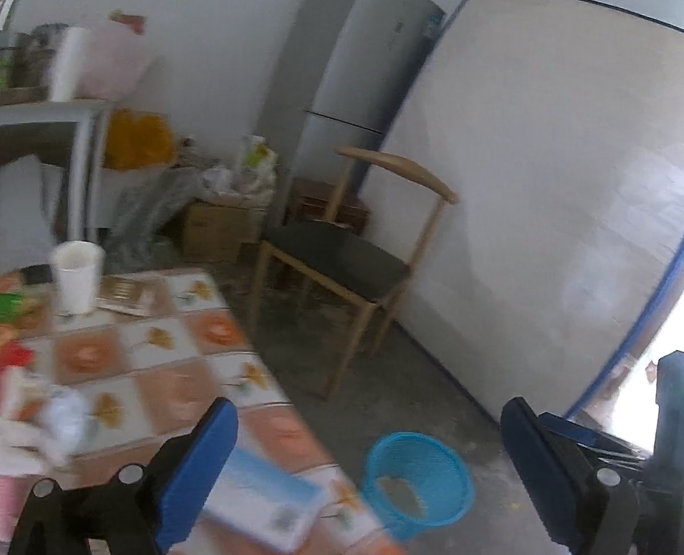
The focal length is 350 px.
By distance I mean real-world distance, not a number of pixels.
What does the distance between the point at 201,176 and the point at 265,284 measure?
0.56 m

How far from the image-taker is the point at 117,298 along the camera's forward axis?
0.43 meters

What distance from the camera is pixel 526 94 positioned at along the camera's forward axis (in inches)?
45.80

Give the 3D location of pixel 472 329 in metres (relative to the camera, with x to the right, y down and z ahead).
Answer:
(0.518, 0.201, 1.313)

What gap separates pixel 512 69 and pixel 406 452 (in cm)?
153.9

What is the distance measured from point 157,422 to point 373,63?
5.943 ft

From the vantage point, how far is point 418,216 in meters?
1.56

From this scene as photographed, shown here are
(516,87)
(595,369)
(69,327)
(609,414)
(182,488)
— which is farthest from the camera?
(609,414)

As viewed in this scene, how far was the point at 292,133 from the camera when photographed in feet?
5.62

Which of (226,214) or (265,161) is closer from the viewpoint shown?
(226,214)

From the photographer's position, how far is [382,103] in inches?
68.60

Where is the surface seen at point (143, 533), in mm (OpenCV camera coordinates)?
(-42, 50, 48)

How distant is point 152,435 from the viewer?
301 millimetres

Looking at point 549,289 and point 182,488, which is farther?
point 549,289

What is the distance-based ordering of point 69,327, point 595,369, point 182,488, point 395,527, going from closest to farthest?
1. point 182,488
2. point 69,327
3. point 395,527
4. point 595,369

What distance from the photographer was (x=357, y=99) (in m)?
1.66

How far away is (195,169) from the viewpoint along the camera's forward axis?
133.2cm

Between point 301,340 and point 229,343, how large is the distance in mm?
823

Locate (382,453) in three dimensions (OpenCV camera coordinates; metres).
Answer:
(0.090, 0.410, 0.743)

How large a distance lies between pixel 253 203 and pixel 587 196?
1.43m

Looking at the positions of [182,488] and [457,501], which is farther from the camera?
[457,501]

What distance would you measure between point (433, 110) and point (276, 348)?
4.216 ft

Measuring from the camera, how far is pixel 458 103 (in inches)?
55.46
